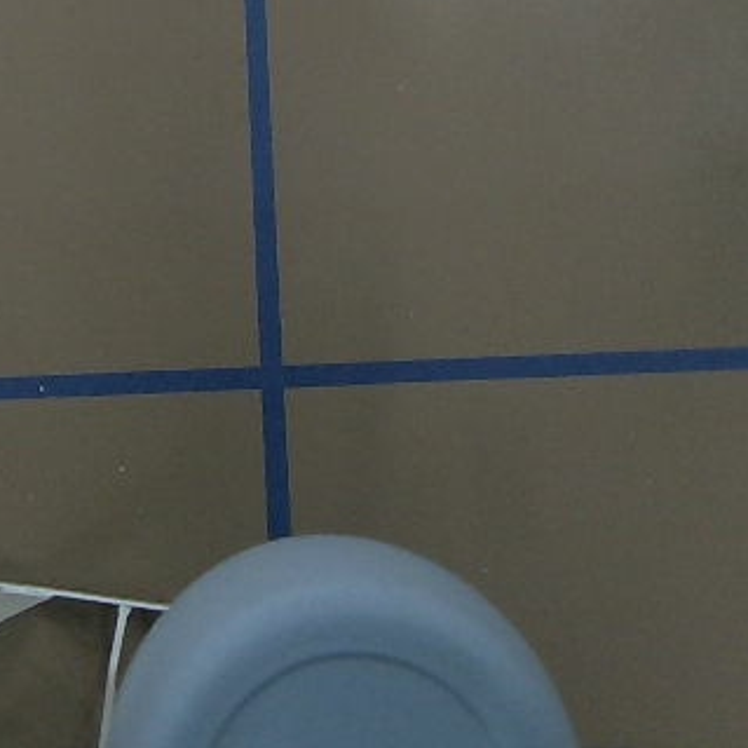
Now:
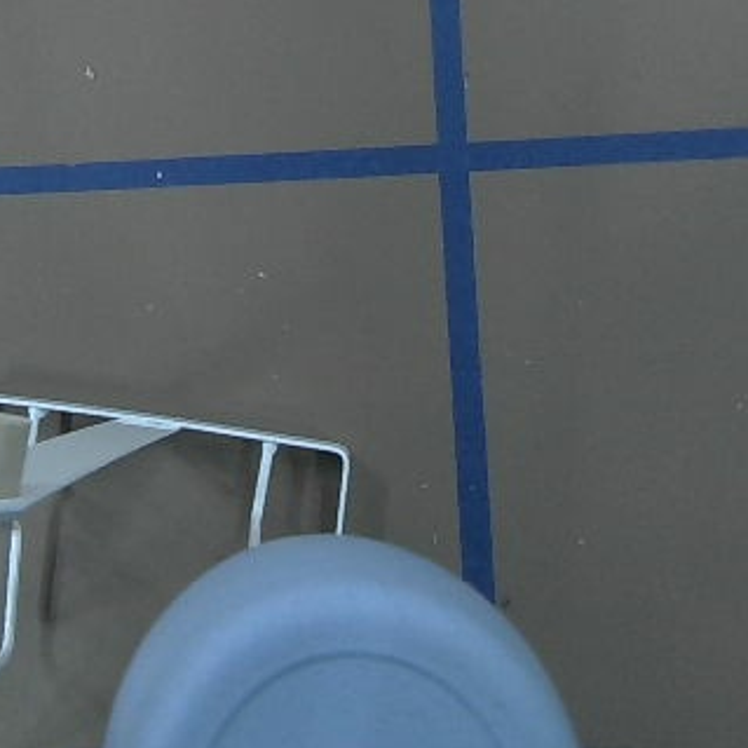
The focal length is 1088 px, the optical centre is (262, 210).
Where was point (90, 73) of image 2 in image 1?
out of view
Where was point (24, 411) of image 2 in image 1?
out of view
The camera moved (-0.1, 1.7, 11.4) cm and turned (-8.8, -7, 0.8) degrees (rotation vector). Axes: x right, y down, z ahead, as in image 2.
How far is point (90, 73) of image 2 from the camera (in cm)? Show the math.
In image 1: out of view, so can't triangulate
Estimated depth ≈ 38.6 cm
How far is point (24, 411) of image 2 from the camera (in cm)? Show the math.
In image 1: out of view, so can't triangulate
Estimated depth ≈ 37.1 cm
